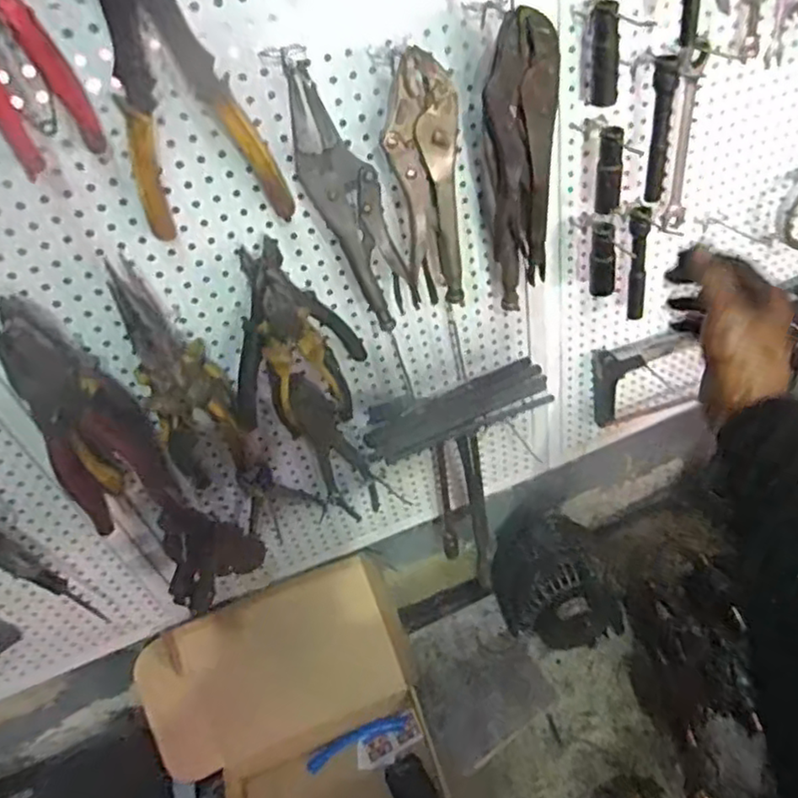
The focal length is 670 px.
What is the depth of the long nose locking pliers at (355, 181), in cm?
50.4
